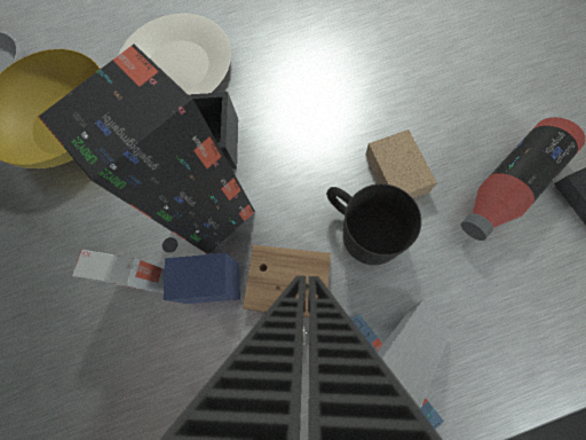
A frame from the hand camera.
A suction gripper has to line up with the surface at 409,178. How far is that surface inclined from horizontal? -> 0 deg.
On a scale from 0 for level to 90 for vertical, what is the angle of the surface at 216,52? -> 23 deg.
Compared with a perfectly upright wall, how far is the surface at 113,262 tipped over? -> 90 deg.
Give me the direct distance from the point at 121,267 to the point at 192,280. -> 2.7 inches.
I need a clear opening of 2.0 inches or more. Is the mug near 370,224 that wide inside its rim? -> Yes.
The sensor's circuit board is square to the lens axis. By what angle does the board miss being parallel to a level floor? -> 18 deg.
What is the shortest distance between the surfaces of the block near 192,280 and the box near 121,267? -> 0.7 inches.
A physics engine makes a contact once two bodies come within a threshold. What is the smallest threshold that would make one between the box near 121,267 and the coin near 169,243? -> 0.9 inches.
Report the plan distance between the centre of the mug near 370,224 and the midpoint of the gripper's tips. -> 4.4 inches.
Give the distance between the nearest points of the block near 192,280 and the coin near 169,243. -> 1.1 inches.
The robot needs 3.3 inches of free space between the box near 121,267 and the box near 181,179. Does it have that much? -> No.
